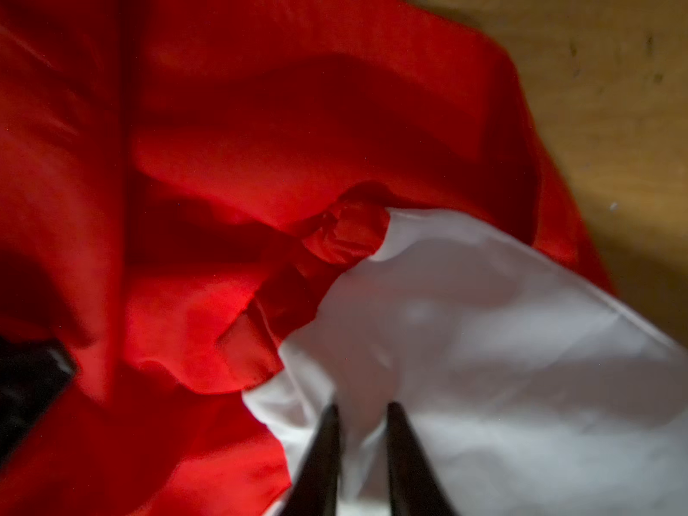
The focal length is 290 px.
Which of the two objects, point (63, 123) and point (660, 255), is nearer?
point (63, 123)

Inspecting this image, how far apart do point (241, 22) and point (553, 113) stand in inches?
5.49

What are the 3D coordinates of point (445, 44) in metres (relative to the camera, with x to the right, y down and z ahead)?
(0.043, -0.085, 0.119)

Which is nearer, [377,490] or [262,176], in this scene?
[377,490]

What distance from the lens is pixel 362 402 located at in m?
0.09

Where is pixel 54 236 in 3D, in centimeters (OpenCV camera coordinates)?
(-10.2, -0.7, 10.8)

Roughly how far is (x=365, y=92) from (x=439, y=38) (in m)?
0.04

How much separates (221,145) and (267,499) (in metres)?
0.16

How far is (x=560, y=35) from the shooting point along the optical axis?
0.387 ft

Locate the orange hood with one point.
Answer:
(251, 135)

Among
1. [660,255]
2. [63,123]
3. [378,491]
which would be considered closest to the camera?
[378,491]

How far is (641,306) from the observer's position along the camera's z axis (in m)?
0.14

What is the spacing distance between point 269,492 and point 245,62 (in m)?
0.19

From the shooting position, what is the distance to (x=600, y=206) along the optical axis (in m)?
0.13

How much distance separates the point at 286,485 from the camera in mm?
153

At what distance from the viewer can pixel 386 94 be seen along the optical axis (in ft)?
0.41

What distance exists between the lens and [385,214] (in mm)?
105

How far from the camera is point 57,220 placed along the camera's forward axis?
0.11m
